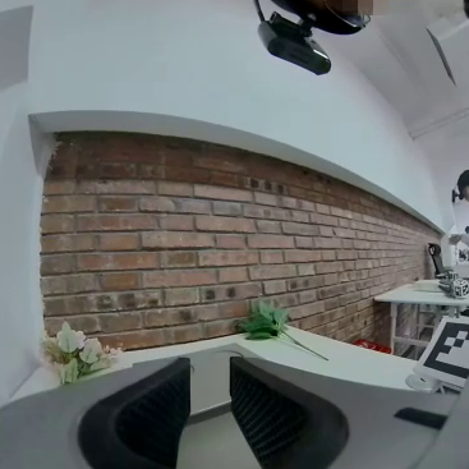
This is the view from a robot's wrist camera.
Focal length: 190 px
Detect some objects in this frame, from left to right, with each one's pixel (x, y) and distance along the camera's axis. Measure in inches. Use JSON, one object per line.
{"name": "white flower bouquet", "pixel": [74, 357], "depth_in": 13.8}
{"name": "green leafy stem", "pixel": [265, 321], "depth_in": 22.7}
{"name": "white table", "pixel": [345, 361], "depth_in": 14.2}

